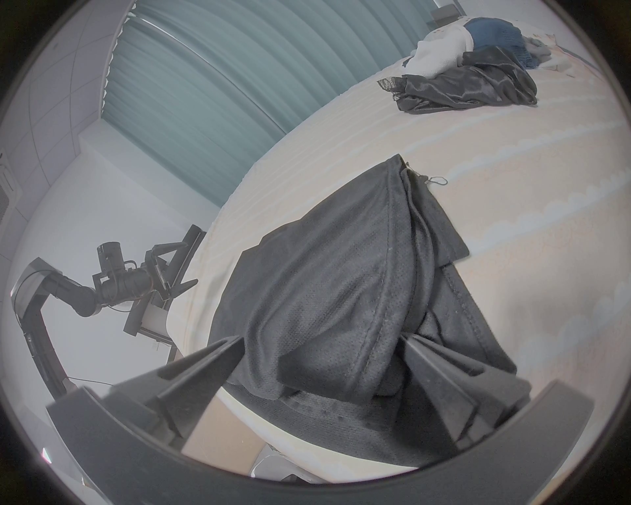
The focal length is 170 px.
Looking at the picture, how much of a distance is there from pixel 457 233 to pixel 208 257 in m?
0.703

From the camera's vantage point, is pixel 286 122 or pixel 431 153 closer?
pixel 431 153

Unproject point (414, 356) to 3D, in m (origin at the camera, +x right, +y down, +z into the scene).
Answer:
(0.049, 0.051, 0.068)

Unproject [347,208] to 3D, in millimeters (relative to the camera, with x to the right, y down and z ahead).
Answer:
(30, -41, 155)

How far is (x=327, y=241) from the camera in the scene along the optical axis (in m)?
0.154

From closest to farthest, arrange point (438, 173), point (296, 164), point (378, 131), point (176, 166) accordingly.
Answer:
point (438, 173), point (378, 131), point (296, 164), point (176, 166)

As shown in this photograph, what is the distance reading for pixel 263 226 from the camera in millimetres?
350

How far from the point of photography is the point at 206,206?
2236 millimetres

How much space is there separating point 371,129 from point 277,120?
1.497m

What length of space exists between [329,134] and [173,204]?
2.462m

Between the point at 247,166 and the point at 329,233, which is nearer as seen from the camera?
the point at 329,233

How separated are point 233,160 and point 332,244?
6.901 feet

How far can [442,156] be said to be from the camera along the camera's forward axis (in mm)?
139

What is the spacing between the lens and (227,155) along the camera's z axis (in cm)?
163.9

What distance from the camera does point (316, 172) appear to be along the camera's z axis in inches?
12.52

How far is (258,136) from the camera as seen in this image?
1.451 metres

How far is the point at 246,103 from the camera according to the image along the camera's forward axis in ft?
3.820

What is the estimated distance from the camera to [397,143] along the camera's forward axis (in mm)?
198

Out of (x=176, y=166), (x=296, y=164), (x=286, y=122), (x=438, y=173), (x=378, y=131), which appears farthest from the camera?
(x=176, y=166)

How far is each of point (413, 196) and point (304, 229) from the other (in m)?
0.113

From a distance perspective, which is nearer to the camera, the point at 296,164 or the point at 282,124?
the point at 296,164

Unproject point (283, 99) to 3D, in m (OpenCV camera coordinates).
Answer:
(-0.270, -1.312, 1.140)

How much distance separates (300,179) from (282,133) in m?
1.467
